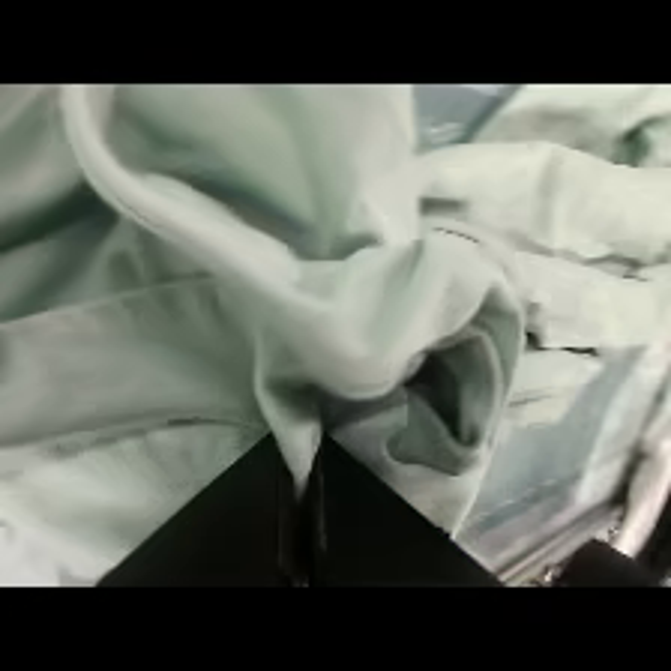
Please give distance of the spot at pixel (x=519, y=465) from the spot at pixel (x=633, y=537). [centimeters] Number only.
30.9
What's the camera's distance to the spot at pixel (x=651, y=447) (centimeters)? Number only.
70.6
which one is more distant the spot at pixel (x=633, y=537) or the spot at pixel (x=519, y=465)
spot at pixel (x=633, y=537)
